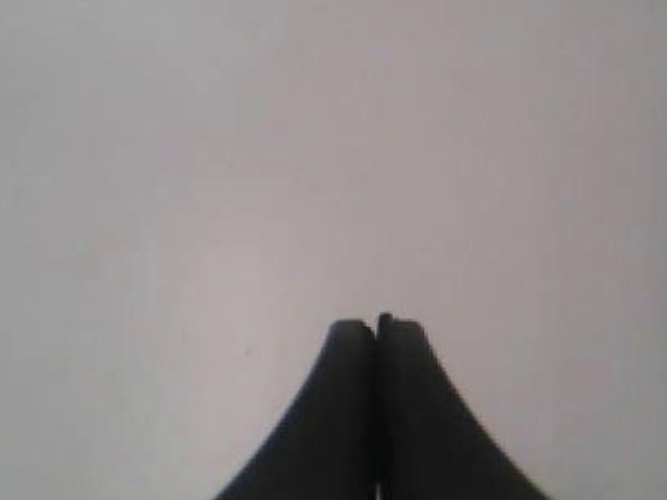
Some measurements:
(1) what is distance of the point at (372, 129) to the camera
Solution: 14.4 inches
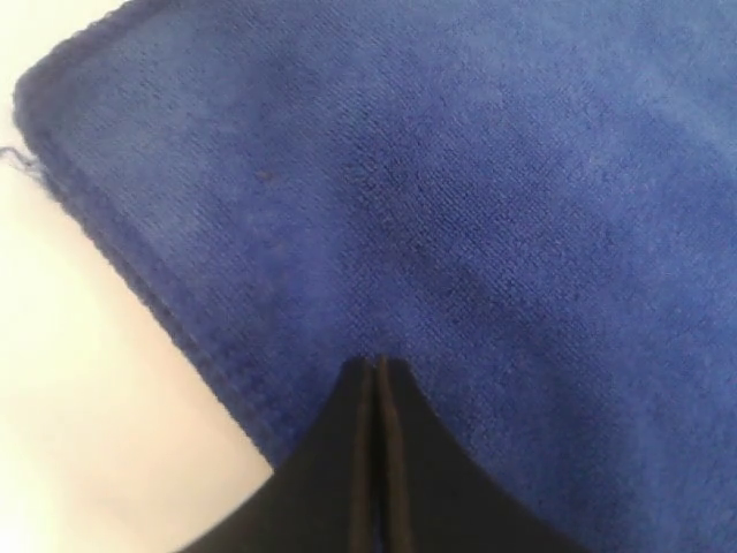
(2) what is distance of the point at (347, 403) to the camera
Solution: 3.7 inches
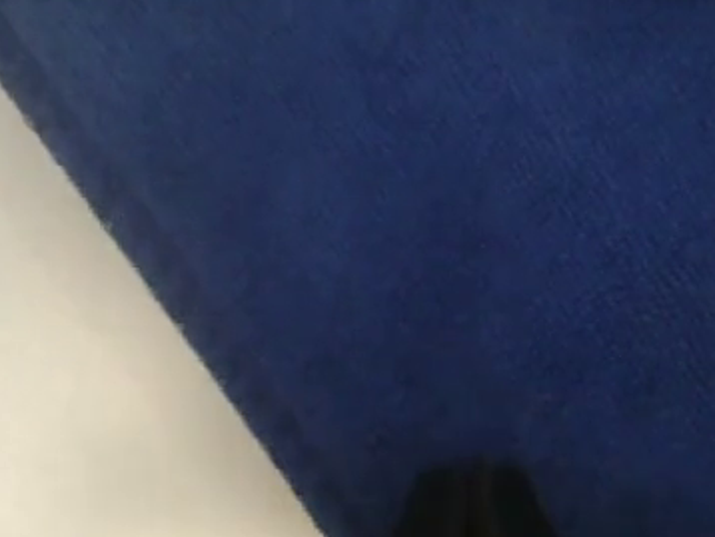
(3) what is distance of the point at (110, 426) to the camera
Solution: 5.6 inches
